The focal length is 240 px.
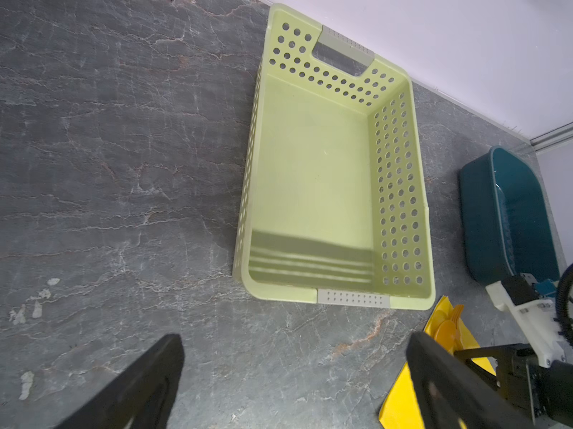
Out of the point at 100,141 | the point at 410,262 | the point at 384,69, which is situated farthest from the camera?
the point at 384,69

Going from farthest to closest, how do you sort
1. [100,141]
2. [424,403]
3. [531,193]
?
1. [531,193]
2. [100,141]
3. [424,403]

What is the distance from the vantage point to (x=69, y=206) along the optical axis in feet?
0.718

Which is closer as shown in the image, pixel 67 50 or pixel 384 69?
pixel 67 50

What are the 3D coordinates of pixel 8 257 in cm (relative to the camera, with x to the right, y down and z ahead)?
(-22.1, 3.2, 19.7)

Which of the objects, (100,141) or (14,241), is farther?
(100,141)

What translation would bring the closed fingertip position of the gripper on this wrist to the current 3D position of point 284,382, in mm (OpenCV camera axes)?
(-2, 115, 160)

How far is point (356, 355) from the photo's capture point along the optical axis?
0.293m

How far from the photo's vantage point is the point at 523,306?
0.283m

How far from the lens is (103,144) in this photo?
0.792ft

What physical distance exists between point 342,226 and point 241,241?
166 millimetres

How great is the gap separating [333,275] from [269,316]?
9.3 cm

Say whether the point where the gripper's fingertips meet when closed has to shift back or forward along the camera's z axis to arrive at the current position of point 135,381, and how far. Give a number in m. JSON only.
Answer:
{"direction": "back", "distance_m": 0.019}

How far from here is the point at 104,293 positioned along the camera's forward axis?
0.214m

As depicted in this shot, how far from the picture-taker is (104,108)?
249 mm

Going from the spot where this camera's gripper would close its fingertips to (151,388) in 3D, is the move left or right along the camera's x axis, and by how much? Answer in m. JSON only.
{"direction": "left", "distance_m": 0.046}

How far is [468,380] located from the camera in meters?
0.064

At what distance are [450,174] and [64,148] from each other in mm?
578

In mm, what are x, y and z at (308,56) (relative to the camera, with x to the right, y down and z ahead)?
(30, -194, 313)

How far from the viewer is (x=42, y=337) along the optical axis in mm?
193

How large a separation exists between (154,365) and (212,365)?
0.174m

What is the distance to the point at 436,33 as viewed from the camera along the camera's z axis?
1.433 feet

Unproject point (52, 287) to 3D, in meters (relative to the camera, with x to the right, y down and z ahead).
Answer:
(-0.192, 0.056, 0.202)

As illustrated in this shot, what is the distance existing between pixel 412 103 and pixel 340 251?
211 millimetres

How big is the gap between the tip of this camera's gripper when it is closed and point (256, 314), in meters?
0.175

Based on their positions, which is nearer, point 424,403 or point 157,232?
point 424,403

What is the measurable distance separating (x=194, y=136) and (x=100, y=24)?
152mm
